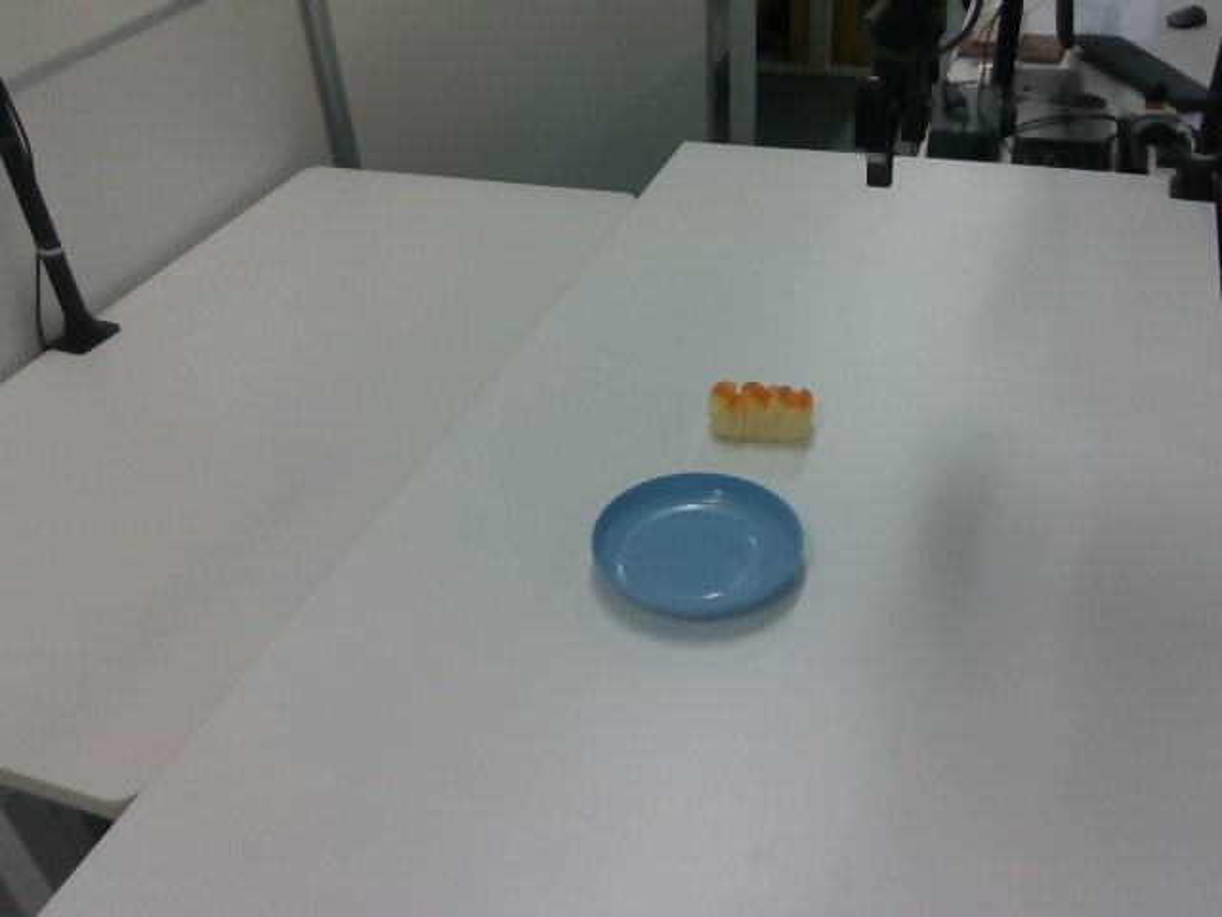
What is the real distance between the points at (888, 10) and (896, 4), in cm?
0.8
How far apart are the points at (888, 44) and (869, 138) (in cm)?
7.5
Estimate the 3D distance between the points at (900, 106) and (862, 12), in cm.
8.3
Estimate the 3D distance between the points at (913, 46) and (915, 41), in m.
0.005
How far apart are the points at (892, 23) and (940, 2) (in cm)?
4.2
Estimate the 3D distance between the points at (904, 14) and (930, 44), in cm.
3.8
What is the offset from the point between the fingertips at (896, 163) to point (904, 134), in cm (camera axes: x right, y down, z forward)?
1.4, -3.4, 2.7
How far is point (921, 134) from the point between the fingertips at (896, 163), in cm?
4.6
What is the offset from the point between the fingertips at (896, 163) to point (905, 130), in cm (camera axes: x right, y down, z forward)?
1.5, -3.6, 2.4
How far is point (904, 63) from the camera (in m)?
0.973
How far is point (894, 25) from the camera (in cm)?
94.1
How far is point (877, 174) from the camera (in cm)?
100.9
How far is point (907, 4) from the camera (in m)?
0.929
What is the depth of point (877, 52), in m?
0.961
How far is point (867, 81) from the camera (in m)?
0.951
